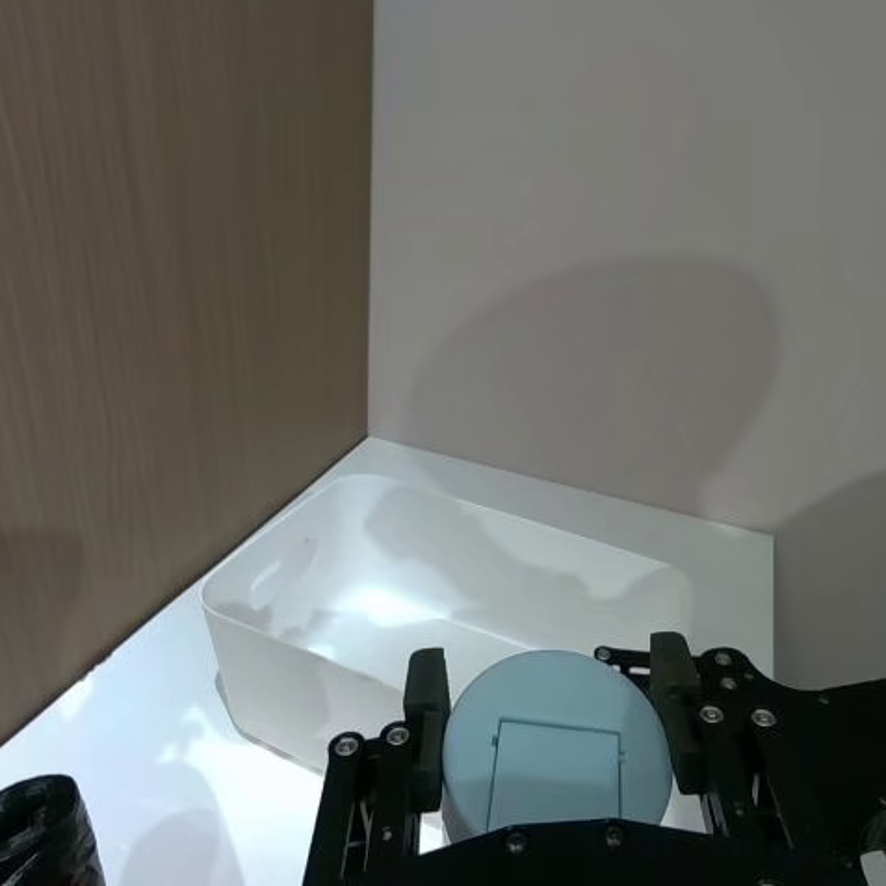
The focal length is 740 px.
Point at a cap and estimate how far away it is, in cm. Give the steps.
Pixel: (554, 749)
Opposite edges: (442, 751), (662, 731)
Size in the image = √((662 - 442)² + (751 - 731)²) = 221 px
True size ≈ 5.0 cm
Depth = focal length · true size / size in the image = 740 · 5.0 / 221 = 16.7 cm
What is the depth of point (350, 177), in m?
0.738
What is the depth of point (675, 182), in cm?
67.8
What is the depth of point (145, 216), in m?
0.500
